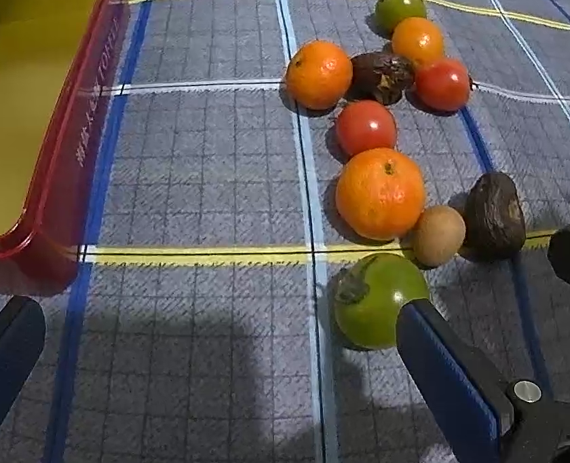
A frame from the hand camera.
[request] Point column 465, row 395 or point column 204, row 225, farther from camera?
[A] point column 465, row 395
[B] point column 204, row 225
[reply] [B] point column 204, row 225
[request] Point column 504, row 370 or point column 160, row 44, farther from camera?
[A] point column 504, row 370
[B] point column 160, row 44
[reply] [B] point column 160, row 44
[request] How far does point column 163, row 146 lie from the point of view of this shot?
[A] 54 mm
[B] 207 mm
[C] 106 mm
[reply] [B] 207 mm
[request] is point column 526, row 191 further away than 100 mm from cam
[A] No
[B] Yes
[reply] [B] Yes
[request] Depth reading at point column 54, row 58?
[A] 488 mm
[B] 238 mm
[reply] [B] 238 mm
